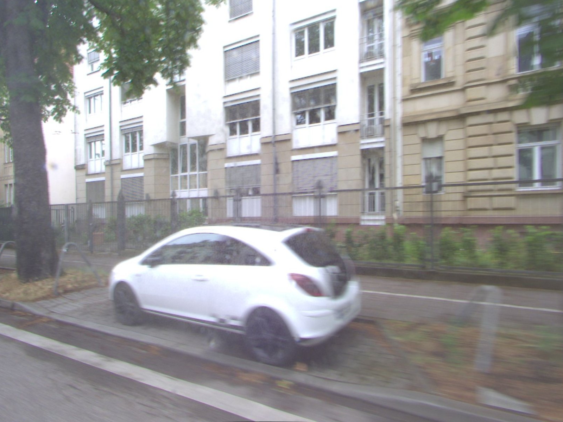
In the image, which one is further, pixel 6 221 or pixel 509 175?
pixel 6 221

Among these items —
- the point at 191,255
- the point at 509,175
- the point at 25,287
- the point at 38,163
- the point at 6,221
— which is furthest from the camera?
the point at 6,221

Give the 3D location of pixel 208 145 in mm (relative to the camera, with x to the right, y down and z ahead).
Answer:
(-3926, -3386, 18316)

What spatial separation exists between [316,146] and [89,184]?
16704 mm

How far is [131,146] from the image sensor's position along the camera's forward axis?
21167mm

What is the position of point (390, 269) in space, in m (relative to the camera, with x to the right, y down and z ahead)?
(2.40, 1.25, 7.77)

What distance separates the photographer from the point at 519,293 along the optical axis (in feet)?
20.7

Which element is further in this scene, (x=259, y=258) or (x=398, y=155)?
(x=398, y=155)

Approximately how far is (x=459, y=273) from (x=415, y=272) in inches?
32.0

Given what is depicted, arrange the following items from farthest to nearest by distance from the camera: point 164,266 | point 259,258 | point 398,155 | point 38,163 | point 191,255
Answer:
1. point 398,155
2. point 38,163
3. point 191,255
4. point 164,266
5. point 259,258

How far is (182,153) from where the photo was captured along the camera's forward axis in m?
19.8

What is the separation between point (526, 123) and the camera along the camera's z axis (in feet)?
37.7

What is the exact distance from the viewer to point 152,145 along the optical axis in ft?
65.2

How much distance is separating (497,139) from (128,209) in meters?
12.9

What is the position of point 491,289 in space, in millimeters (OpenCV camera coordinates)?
(3892, 1408, 6626)

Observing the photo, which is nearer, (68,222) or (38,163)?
(38,163)

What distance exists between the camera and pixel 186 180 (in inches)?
775

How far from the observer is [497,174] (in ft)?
38.8

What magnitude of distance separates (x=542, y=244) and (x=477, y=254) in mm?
1103

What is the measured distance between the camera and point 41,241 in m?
7.12

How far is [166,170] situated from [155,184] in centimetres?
100

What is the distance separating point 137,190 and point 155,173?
264 inches

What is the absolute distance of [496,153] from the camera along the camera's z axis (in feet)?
38.8
